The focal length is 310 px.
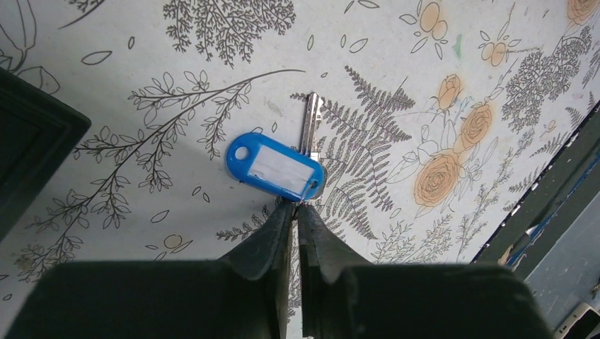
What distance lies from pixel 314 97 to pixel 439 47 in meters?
0.07

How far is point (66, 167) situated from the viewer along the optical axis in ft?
0.34

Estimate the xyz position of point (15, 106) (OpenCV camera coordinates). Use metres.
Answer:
(-0.071, -0.016, 0.074)

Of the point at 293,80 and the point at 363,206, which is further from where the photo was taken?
the point at 363,206

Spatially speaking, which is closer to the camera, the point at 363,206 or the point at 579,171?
the point at 363,206

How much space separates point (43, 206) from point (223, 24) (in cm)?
8.9

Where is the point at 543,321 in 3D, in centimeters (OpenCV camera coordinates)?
(2.4, 1.5, 3.0)

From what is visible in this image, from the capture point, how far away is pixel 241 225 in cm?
14.4

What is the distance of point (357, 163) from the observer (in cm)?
16.0

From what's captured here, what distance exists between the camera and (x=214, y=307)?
0.111 ft

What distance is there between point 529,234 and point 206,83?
32.9cm

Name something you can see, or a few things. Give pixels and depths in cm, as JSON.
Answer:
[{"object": "silver key", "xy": [310, 123], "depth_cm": 13.8}, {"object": "bright blue tag", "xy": [274, 166], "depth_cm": 13.4}]

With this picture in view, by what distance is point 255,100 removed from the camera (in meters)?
0.12

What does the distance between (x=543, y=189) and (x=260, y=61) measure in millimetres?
283

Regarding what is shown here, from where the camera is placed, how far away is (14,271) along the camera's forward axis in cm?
10.9

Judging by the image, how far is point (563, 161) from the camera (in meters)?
0.26

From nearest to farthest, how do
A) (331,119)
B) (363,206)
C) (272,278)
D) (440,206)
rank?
1. (272,278)
2. (331,119)
3. (363,206)
4. (440,206)

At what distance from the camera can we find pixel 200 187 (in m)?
0.13
